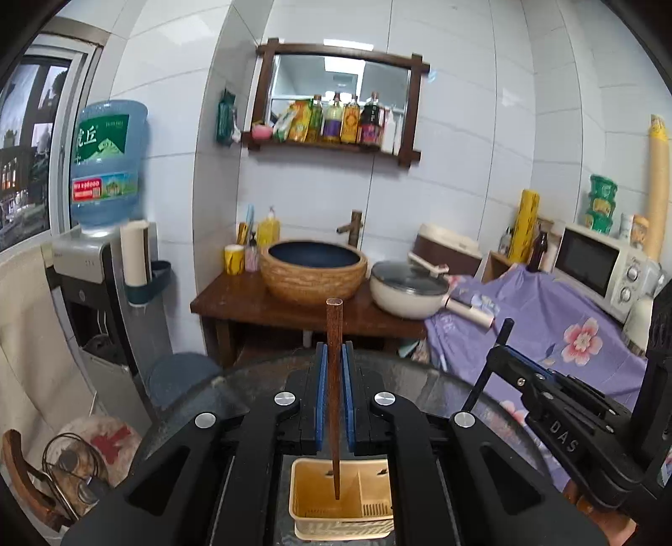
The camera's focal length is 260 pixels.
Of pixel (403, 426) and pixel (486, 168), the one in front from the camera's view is pixel (403, 426).
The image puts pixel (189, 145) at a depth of twenty-five inches.
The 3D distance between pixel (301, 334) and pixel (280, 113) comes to thirty-nine inches.
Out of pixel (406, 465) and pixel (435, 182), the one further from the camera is pixel (435, 182).
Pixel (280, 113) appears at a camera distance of thirty-seven inches.
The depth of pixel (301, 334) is forty-four inches.
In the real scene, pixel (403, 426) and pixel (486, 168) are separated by fifty-three inches, point to point.
